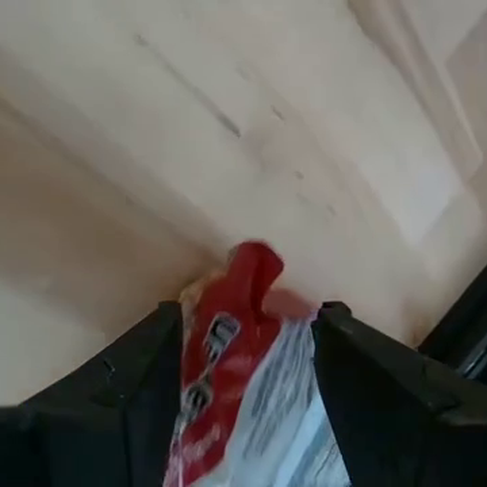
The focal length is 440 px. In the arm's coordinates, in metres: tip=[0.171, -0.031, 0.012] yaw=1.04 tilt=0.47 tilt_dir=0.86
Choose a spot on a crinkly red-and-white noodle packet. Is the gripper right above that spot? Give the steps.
Crinkly red-and-white noodle packet: pixel (236, 372)
Where the gripper would land: (251, 320)
Offset right in the picture ≈ -0.006 m
Offset up in the picture ≈ -0.011 m
Picture right, in the arm's axes = (cos(yaw), sin(yaw)) = (cos(1.04), sin(1.04)) = (0.506, 0.862)
Picture up, in the arm's axes = (-sin(yaw), cos(yaw)) = (-0.862, 0.506)
Move = offset right * picture right + offset up * picture up = -0.006 * (0.506, 0.862) + (-0.011) * (-0.862, 0.506) = (0.006, -0.011) m
Goal = tip + move = (0.171, -0.031) + (0.006, -0.011) = (0.177, -0.042) m
Distance to move = sqrt(0.006^2 + (-0.011)^2) = 0.013 m
Lined up (within 0.02 m)? 0.013 < 0.02, so yes
